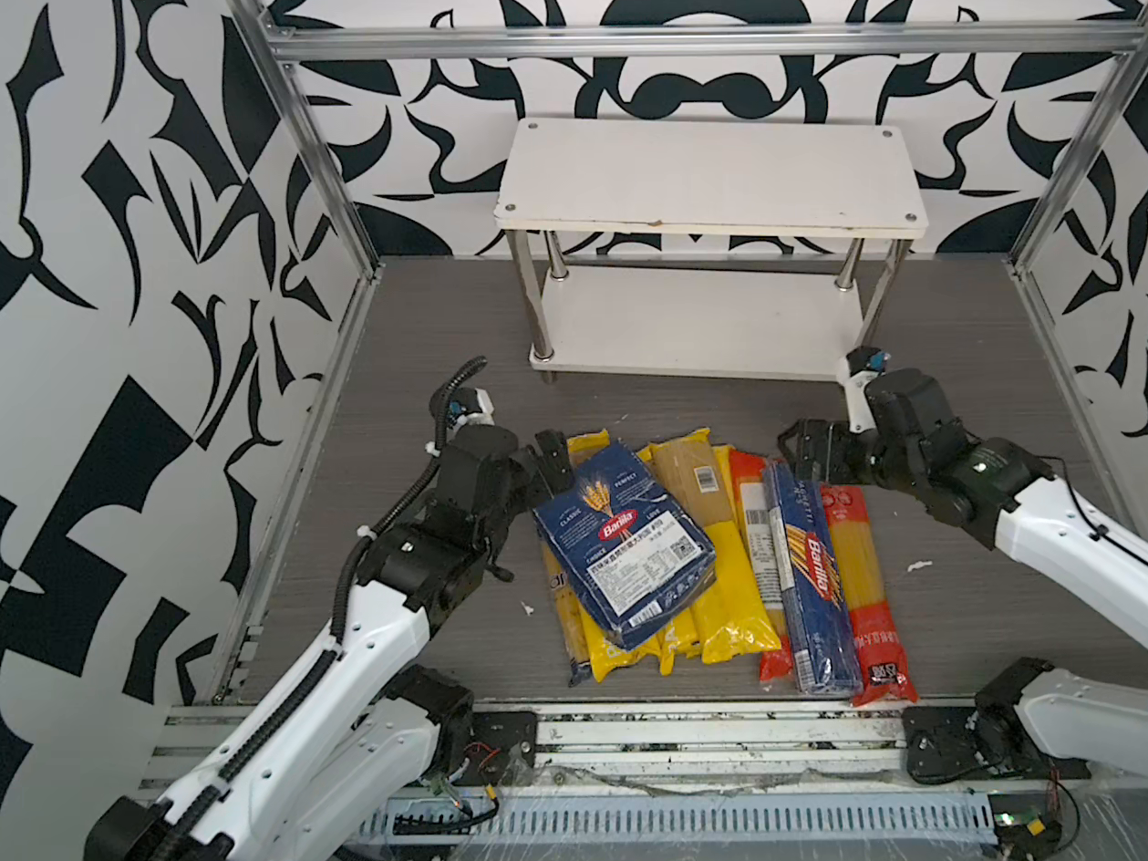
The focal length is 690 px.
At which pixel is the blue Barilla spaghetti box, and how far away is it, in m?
(817, 593), 0.804 m
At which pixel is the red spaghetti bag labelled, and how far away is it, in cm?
(757, 478), 91.8 cm
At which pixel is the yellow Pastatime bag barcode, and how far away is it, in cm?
(737, 619), 77.8 cm
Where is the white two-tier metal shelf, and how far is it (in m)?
(743, 250), 1.269 m
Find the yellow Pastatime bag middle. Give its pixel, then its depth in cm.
(684, 636), 79.0 cm
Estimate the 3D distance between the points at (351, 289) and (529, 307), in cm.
51.0
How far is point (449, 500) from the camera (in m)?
0.599
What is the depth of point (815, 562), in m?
0.828
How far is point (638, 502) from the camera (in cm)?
81.7
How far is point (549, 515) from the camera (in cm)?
81.3
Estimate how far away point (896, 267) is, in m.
0.835
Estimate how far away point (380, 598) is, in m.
0.531
